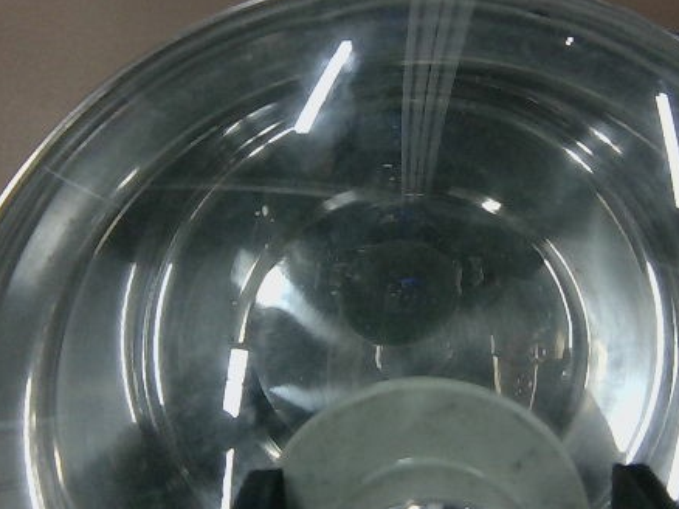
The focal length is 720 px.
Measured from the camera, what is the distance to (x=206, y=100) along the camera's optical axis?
0.180 metres

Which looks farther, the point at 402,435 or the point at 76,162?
the point at 76,162

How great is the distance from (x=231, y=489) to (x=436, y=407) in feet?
0.474

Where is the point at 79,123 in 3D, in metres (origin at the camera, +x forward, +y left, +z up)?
(0.170, 0.060, 0.030)

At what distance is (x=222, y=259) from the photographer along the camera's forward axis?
0.868ft

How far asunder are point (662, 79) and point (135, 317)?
0.566ft

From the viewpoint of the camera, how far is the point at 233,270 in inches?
10.56

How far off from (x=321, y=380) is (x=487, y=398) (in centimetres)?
14.2

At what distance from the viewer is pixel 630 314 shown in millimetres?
259

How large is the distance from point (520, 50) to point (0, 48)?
0.227 m

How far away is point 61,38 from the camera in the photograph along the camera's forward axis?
302 millimetres

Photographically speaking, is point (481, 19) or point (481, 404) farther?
point (481, 19)

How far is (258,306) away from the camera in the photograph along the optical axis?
0.276 meters

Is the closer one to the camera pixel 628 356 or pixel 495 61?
pixel 495 61

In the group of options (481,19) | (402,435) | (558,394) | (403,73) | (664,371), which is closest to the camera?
(402,435)

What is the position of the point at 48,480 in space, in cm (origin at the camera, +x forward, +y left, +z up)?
(20.2, 7.8, -6.1)

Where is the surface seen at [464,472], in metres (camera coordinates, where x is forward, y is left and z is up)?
(0.136, -0.024, -0.041)

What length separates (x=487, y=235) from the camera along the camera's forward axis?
0.893 feet

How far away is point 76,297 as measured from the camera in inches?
7.84

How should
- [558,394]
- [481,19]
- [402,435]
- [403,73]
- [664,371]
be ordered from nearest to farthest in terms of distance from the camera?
[402,435] < [481,19] < [403,73] < [664,371] < [558,394]

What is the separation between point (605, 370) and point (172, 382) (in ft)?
0.527

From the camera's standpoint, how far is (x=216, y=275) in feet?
0.871

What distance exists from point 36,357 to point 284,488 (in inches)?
3.33
